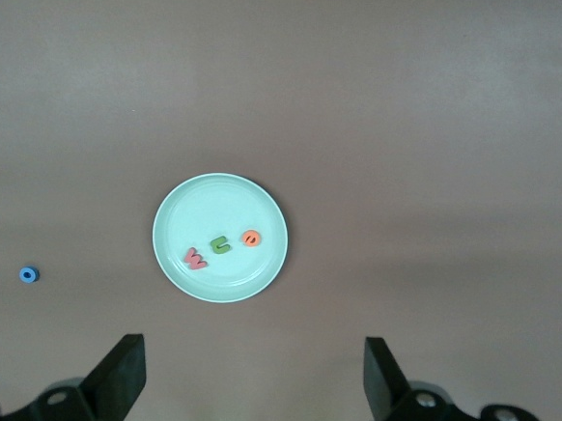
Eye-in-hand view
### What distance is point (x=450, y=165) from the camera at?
0.550 meters

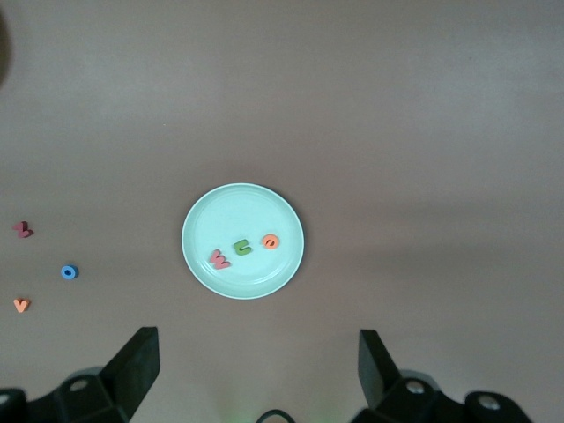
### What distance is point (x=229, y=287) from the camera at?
0.587 meters

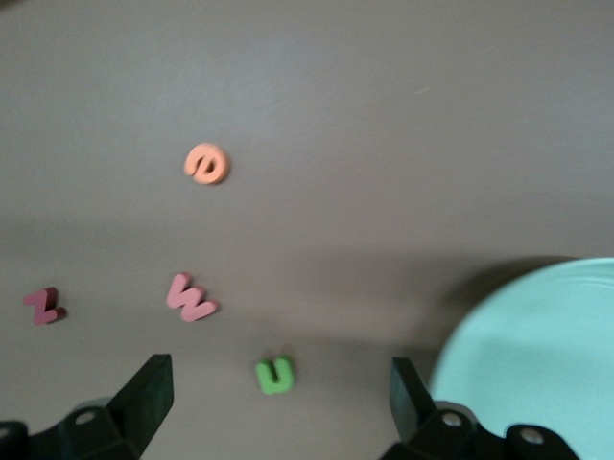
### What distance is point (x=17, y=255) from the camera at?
0.277 meters

